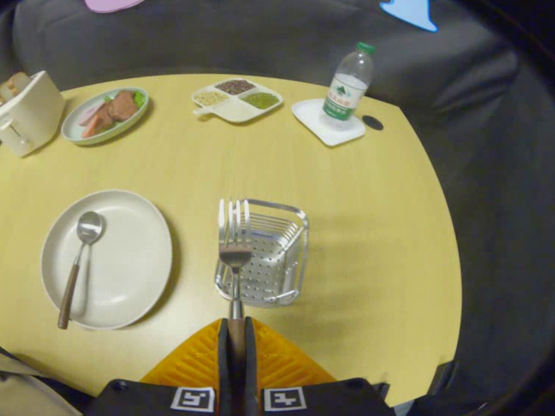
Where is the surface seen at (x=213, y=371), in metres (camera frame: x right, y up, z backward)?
(-0.023, -0.074, -0.073)

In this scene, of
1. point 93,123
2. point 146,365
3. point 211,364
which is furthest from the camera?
point 93,123

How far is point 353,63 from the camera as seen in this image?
0.337 meters

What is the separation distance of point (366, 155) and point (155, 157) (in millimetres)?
392

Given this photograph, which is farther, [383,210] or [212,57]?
[212,57]

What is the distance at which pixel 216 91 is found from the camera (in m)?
0.482

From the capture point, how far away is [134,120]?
0.390 m

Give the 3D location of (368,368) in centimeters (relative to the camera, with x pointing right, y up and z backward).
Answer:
(13.9, -24.5, -24.8)

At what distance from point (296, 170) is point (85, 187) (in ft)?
1.189

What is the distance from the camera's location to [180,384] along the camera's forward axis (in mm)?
60

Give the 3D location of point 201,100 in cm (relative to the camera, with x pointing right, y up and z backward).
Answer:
(-15.2, 27.2, -45.7)

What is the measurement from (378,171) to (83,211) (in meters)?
0.510

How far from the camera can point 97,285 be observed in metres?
0.238

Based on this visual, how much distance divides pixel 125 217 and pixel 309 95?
0.520m

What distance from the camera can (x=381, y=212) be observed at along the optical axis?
1.269 feet

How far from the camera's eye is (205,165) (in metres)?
0.375

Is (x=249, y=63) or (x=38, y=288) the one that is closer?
(x=38, y=288)

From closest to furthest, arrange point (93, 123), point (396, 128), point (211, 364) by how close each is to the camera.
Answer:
point (211, 364)
point (93, 123)
point (396, 128)

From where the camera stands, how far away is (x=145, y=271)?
262 millimetres

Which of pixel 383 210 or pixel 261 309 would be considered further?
pixel 383 210

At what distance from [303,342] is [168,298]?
0.183m

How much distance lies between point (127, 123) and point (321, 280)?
459 mm

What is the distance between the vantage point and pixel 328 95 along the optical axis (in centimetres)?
42.1
